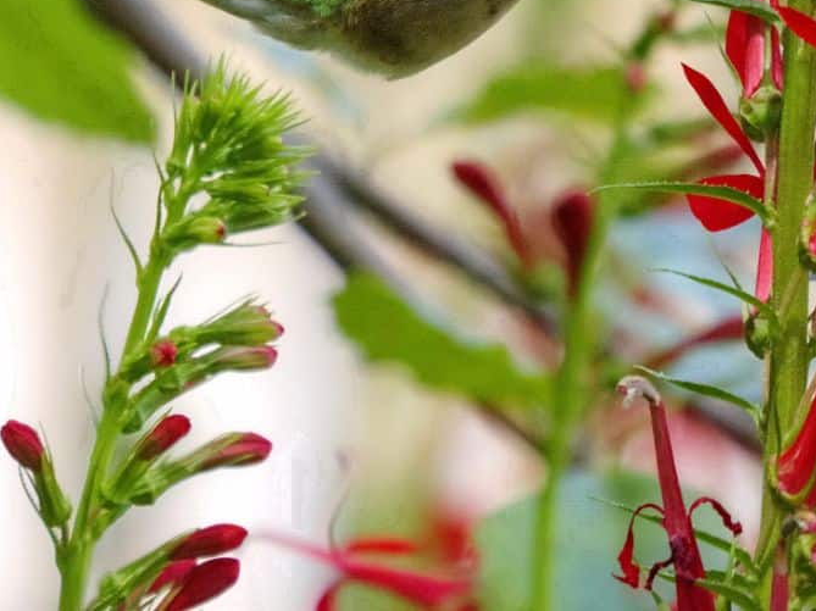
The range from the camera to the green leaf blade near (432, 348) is 32.8 cm.
